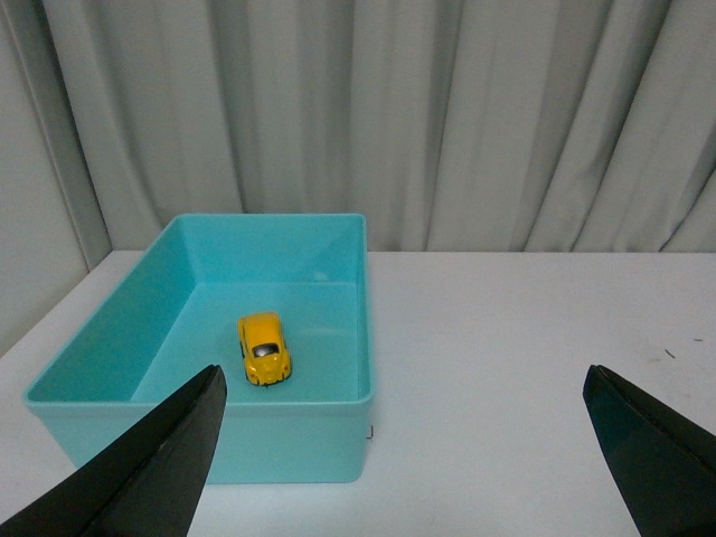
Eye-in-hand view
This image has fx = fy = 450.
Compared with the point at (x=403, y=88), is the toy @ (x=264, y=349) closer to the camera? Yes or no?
yes
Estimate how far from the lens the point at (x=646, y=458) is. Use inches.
3.2 in
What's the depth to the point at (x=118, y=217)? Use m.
0.636 m
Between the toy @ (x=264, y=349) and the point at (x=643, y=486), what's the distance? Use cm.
37.3 cm
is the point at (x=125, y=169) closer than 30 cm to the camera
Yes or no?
no
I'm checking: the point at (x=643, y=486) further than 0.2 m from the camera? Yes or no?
no
